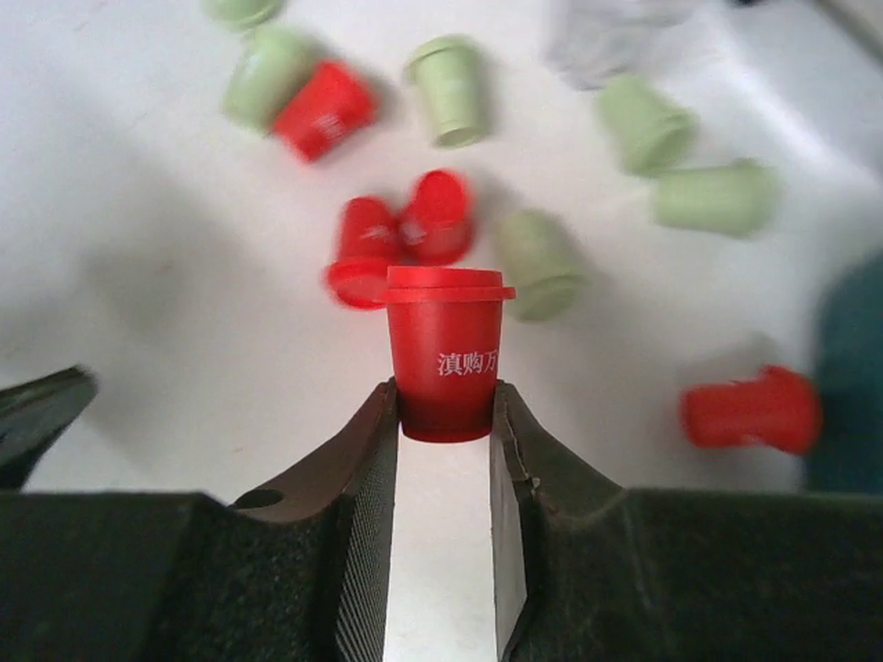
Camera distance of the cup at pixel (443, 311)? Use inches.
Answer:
4.8 inches
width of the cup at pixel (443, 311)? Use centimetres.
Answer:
2.6 centimetres
